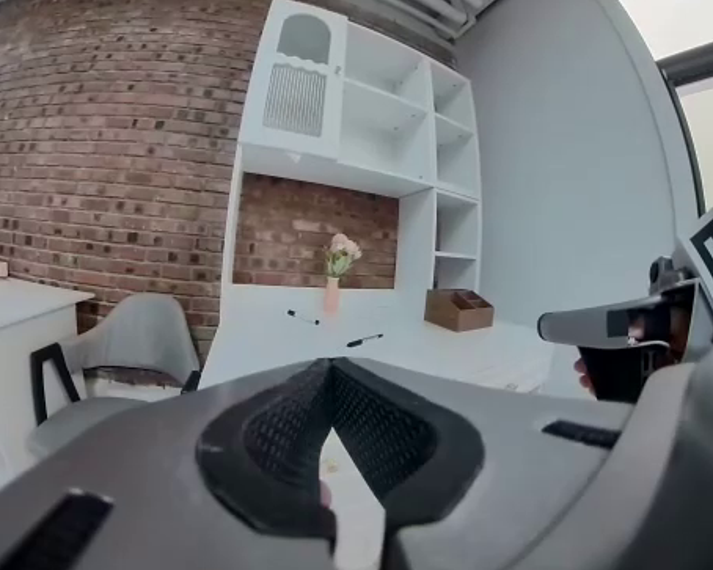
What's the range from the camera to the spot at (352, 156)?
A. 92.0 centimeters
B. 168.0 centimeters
A
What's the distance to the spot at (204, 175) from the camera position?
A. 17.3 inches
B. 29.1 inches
B
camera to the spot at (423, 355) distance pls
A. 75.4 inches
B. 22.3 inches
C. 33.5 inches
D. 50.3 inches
B
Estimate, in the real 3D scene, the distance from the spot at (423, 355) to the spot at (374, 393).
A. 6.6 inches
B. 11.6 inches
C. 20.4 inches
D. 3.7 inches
C
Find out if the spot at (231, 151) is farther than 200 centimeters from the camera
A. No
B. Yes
A
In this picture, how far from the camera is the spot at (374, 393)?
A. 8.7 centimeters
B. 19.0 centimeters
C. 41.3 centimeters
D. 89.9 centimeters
A
